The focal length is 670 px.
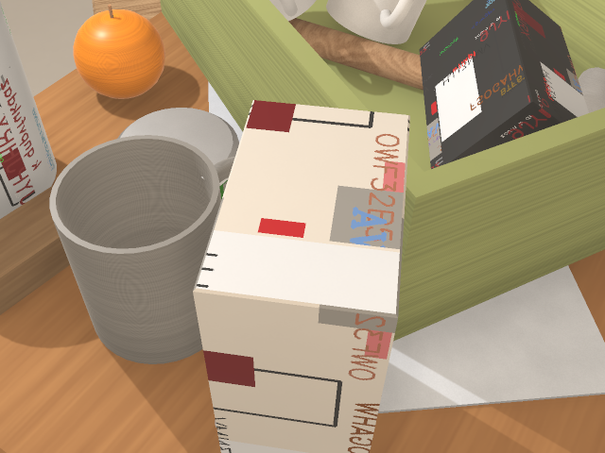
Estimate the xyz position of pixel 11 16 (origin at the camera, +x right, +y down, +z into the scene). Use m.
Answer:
(-1.023, -0.740, 2.351)

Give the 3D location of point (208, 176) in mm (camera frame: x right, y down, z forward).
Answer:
(-49, -26, 351)

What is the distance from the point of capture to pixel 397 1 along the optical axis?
0.54 metres

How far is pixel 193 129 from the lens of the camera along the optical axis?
1.508 ft

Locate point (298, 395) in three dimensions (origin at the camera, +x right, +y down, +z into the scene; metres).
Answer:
(-0.002, 0.060, 0.240)

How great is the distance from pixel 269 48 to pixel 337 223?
8.37 inches

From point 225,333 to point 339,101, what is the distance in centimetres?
16.8

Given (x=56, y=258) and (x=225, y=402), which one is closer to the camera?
(x=225, y=402)

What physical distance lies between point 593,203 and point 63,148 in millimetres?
364

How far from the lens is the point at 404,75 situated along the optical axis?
534 mm

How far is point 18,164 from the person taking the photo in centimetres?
42.6

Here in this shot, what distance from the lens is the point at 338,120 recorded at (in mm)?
256

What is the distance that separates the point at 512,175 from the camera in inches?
12.76

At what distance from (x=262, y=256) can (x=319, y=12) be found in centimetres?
46.3

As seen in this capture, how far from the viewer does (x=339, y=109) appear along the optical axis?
26.0 cm

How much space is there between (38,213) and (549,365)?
0.32 meters

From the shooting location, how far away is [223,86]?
0.52m

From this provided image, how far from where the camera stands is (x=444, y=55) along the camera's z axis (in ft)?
1.49

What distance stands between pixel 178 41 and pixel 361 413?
0.45 meters
